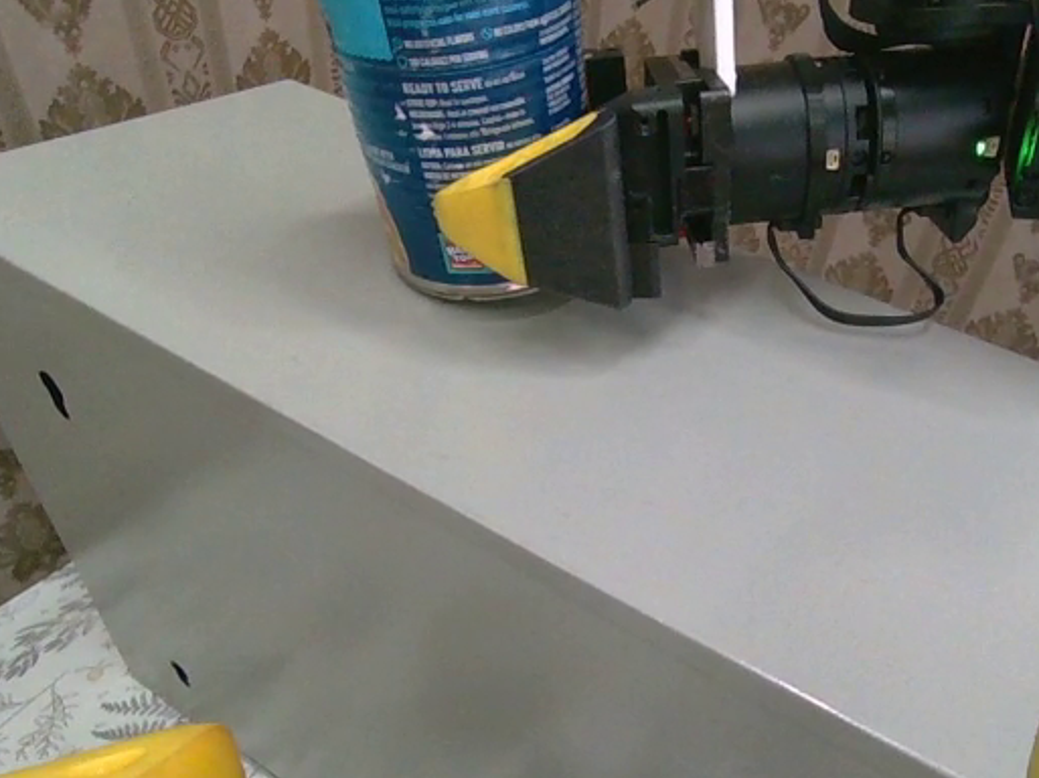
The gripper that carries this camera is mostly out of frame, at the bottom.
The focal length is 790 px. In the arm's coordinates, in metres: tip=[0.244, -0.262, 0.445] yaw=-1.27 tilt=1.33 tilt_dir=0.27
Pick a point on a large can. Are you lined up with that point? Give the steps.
Large can: pixel (462, 69)
Going straight down, the gripper lands: below the picture
Error right in the picture: about -0.052 m
Error up in the picture: about 0.207 m
Picture right, in the arm's axes = (cos(yaw), sin(yaw)) = (cos(-1.27), sin(-1.27)) = (0.296, -0.955)
Picture up, in the arm's axes = (-sin(yaw), cos(yaw)) = (0.955, 0.296)
Move = error right * picture right + error up * picture up = -0.052 * (0.296, -0.955) + 0.207 * (0.955, 0.296) = (0.182, 0.111) m
New position = tip + move = (0.244, -0.262) + (0.182, 0.111) = (0.426, -0.151) m
Length of the move = sqrt(0.182^2 + 0.111^2) = 0.213 m
Lined up (within 0.02 m)? 0.213 >= 0.02, so no
